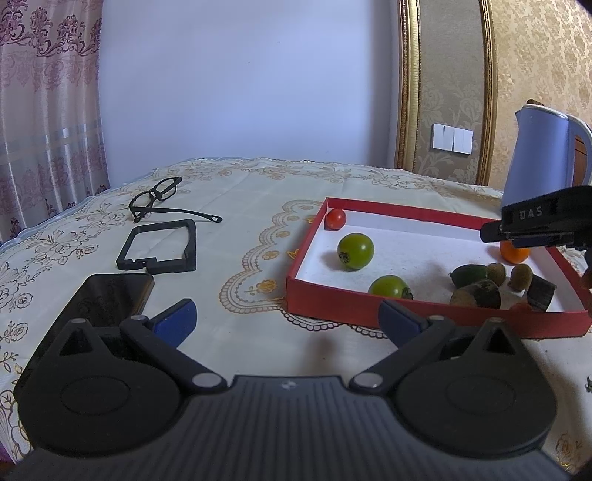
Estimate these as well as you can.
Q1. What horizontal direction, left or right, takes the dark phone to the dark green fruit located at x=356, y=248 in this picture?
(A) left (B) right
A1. (B)

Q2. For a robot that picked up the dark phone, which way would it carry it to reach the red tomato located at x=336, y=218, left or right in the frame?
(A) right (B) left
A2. (A)

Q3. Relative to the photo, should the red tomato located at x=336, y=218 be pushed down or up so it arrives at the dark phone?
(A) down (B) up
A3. (A)

